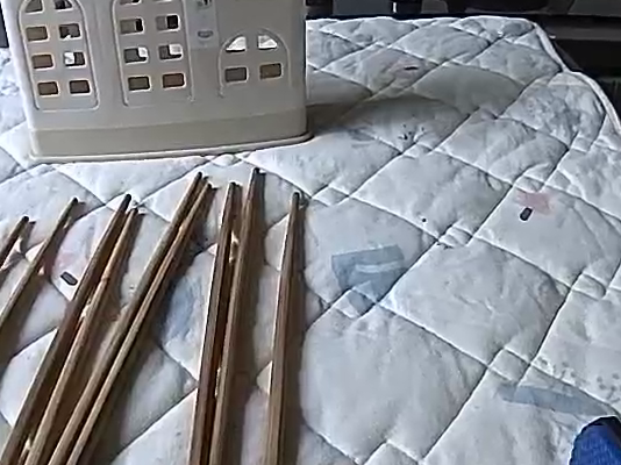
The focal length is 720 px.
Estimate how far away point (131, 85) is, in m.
0.448
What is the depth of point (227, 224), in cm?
39.3
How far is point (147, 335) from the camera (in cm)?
32.9
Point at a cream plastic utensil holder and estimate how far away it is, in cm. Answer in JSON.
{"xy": [148, 35], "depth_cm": 42.8}
